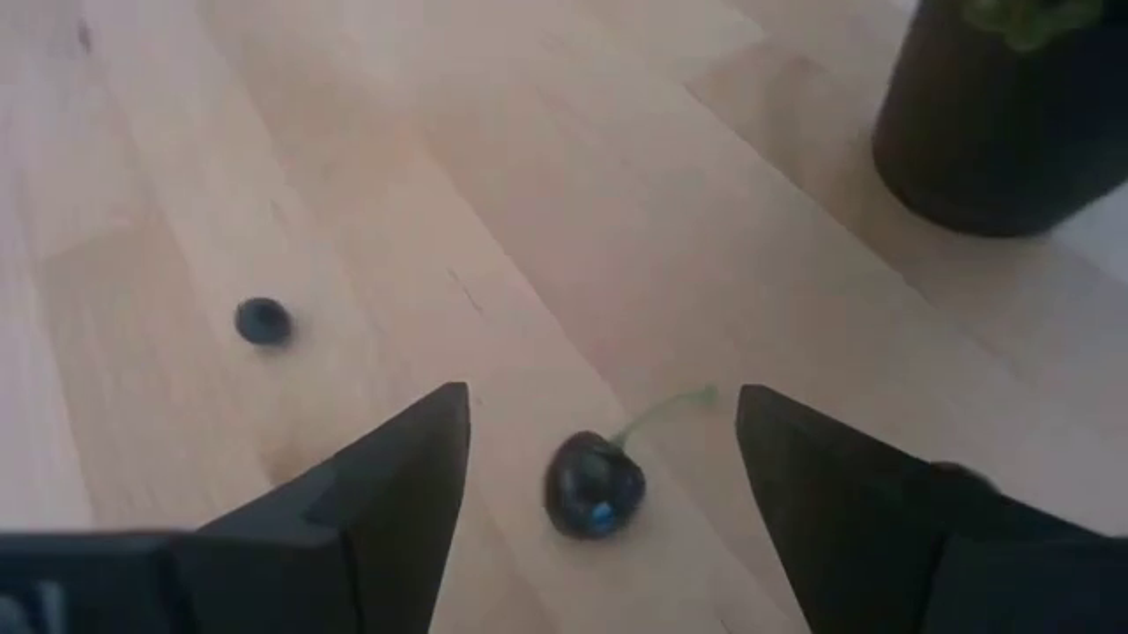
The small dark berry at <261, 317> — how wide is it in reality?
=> 1.8 cm
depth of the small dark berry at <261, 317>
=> 19.1 cm
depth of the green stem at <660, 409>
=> 17.2 cm
